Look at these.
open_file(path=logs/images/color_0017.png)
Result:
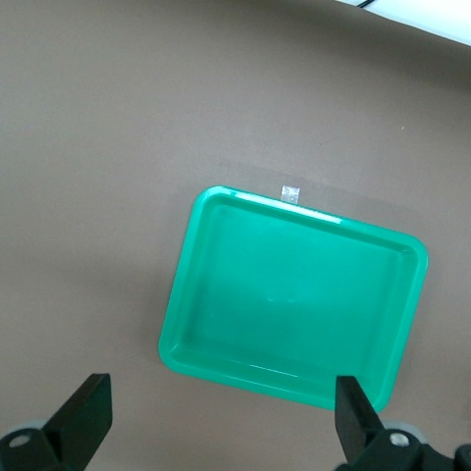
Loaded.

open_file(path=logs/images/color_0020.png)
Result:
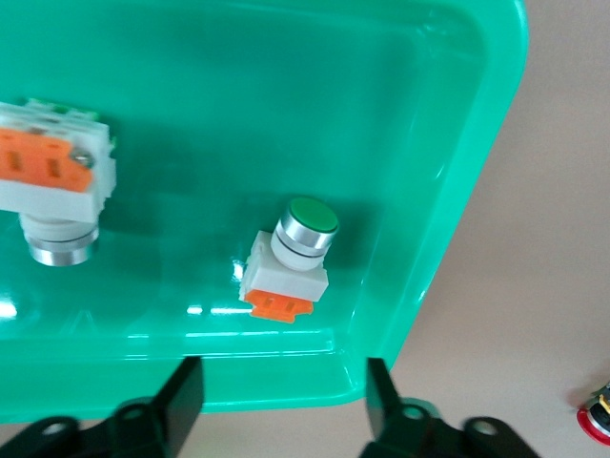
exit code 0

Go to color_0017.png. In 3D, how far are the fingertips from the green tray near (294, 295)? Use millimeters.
395 mm
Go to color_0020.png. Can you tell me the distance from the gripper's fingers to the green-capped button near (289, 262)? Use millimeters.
50 mm
